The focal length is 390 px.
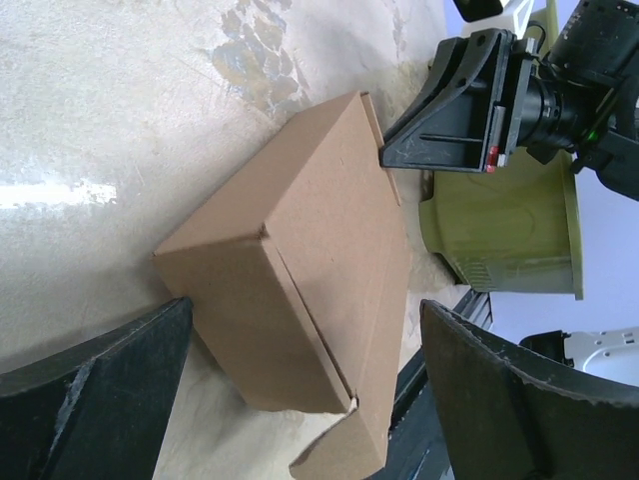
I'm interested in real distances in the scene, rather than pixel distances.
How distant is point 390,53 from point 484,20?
0.171 meters

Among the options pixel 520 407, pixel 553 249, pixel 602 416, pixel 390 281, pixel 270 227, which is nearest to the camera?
pixel 602 416

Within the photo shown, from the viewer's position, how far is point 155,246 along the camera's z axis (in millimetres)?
176

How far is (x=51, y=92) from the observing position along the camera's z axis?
5.66 inches

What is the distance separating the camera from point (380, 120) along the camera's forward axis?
1.349ft

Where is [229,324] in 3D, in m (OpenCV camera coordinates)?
(-0.038, 0.032, 0.153)

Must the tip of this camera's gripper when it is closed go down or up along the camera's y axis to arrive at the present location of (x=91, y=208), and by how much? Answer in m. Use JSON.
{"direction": "up", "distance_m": 0.038}

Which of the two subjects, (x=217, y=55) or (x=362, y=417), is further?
(x=217, y=55)

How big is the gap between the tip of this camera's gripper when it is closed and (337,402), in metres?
0.044

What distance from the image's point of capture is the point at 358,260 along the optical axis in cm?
20.2

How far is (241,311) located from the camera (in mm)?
146

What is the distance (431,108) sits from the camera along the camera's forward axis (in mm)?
277

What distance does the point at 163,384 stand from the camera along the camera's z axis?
12.1 cm

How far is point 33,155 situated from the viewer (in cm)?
13.7

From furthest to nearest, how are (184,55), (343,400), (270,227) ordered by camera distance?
1. (184,55)
2. (343,400)
3. (270,227)

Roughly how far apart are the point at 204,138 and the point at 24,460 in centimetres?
16.8

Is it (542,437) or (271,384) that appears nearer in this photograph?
(542,437)

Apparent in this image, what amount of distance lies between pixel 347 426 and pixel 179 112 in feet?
0.553

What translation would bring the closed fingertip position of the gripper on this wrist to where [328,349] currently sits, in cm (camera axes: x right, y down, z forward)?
(0.9, 1.7, 0.5)

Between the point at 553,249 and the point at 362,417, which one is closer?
the point at 362,417

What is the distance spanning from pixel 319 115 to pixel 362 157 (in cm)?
3.7

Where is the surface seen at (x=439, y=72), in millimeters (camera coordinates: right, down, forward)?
(89, -133, 301)

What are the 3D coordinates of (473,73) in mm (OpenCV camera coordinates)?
(103, -118, 269)

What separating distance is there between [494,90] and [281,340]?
0.238 meters

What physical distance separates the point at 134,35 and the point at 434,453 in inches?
18.79

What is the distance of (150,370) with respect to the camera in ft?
0.366

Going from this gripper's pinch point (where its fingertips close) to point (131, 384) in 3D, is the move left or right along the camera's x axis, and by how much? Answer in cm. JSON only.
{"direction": "left", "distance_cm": 4.2}
